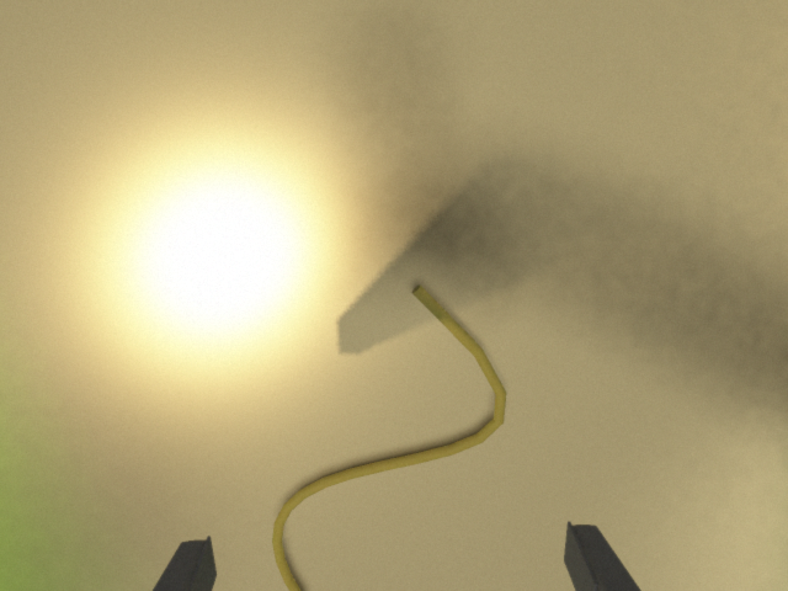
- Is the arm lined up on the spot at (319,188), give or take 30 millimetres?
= No
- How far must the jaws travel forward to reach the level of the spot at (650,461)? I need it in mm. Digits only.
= 85
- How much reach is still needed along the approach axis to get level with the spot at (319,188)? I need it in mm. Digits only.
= 87
